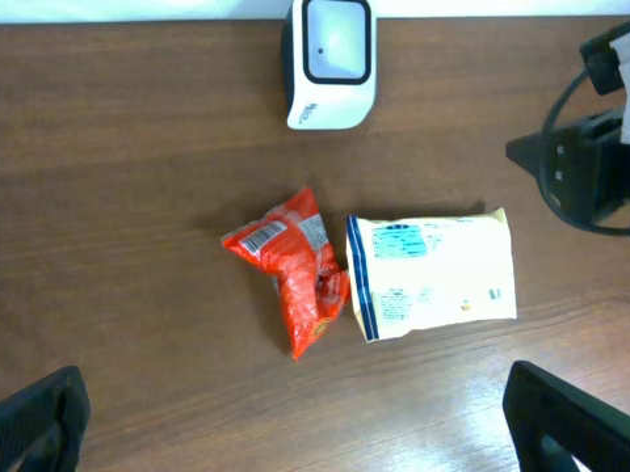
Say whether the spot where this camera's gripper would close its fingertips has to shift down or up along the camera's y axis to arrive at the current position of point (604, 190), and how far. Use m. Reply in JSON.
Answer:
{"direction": "up", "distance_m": 0.067}

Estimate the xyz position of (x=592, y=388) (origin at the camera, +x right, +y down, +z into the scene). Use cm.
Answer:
(35.6, 19.7, 55.4)

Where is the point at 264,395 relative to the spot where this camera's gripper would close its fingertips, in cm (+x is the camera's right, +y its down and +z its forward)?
(-4.7, 12.8, 33.4)

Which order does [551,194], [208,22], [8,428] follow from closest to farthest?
[8,428] < [551,194] < [208,22]

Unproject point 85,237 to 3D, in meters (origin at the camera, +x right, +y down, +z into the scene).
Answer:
(-0.222, 0.002, 0.402)

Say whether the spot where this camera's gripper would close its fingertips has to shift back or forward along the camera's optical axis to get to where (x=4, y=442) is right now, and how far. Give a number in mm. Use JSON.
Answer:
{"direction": "back", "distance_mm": 27}

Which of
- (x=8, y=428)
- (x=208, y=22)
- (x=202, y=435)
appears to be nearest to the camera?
(x=8, y=428)

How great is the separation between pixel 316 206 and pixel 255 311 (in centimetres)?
12.6

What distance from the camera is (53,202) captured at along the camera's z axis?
398mm

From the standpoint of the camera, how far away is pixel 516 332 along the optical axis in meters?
0.532

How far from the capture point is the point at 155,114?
1.445ft

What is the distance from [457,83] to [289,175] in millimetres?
269

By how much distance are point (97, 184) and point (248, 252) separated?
16.8 centimetres

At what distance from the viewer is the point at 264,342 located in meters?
0.437

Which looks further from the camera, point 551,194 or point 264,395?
point 264,395

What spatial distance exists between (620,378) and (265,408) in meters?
0.474

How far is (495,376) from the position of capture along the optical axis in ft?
1.683

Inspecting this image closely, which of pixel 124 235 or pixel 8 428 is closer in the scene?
pixel 8 428

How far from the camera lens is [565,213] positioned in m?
0.340

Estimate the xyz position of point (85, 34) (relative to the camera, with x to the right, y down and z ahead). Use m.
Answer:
(-0.238, -0.209, 0.431)

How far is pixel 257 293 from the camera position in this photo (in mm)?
444

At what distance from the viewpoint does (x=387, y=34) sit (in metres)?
0.543

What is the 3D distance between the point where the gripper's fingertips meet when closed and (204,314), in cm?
34.9

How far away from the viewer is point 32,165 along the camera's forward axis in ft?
1.303

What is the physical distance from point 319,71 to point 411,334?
304mm

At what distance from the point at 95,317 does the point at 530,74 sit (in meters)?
0.633

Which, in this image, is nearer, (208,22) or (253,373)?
(253,373)
